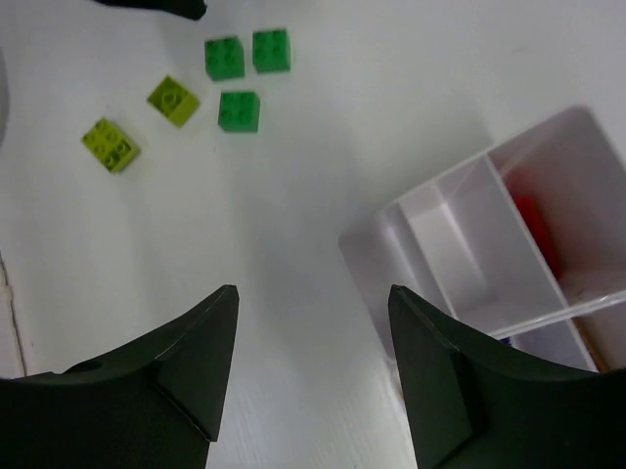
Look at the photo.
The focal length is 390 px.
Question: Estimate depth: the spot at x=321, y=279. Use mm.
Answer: 327 mm.

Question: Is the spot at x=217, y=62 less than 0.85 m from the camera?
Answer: Yes.

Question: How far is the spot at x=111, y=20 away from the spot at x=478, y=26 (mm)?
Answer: 362 mm.

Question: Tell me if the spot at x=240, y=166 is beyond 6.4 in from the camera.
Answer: Yes.

